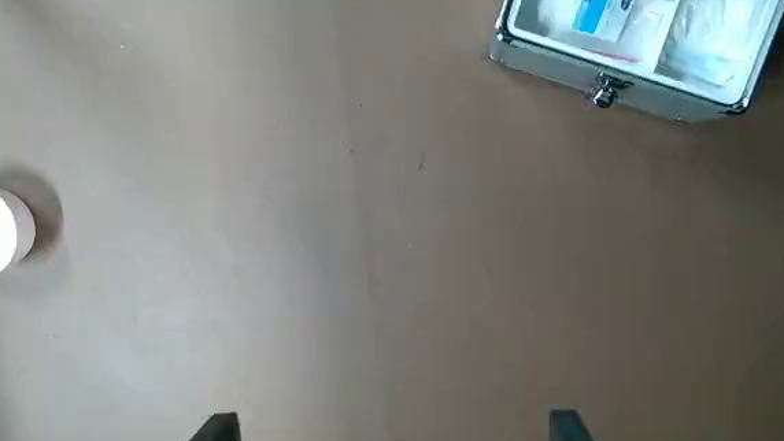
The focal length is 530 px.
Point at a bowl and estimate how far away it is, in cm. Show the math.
Location: (7, 232)
Opposite edges: (13, 192), (13, 263)
Size in the image = 263 - 192 = 71 px
Real size: about 8.9 cm
Depth = focal length * real size / size in the image = 530 * 8.9 / 71 = 66.4 cm
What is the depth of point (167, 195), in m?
0.65
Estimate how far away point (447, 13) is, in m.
0.61
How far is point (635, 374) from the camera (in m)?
0.65
